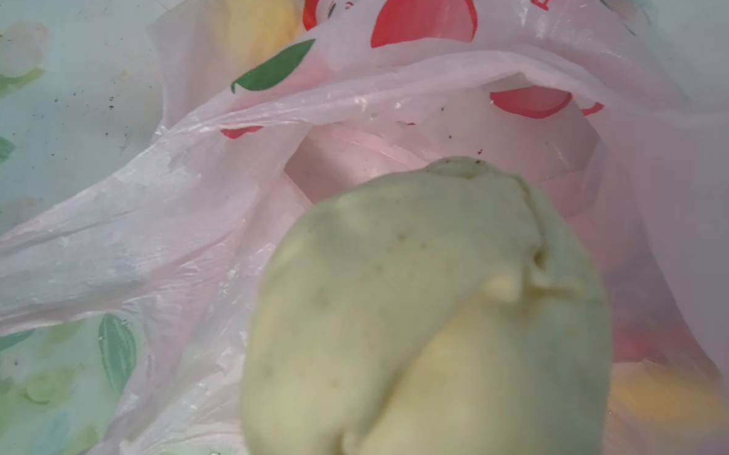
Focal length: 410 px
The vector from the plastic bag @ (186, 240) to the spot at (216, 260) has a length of 2.1 cm.
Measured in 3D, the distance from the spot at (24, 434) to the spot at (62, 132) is 19.5 cm.
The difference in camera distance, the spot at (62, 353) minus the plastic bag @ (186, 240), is 12.6 cm.
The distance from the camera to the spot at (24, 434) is 32.3 cm.
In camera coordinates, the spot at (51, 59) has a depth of 35.8 cm.
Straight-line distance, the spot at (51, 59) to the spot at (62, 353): 20.8 cm.
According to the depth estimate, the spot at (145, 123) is 34.1 cm from the camera.
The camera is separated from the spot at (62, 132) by 34.8 cm.
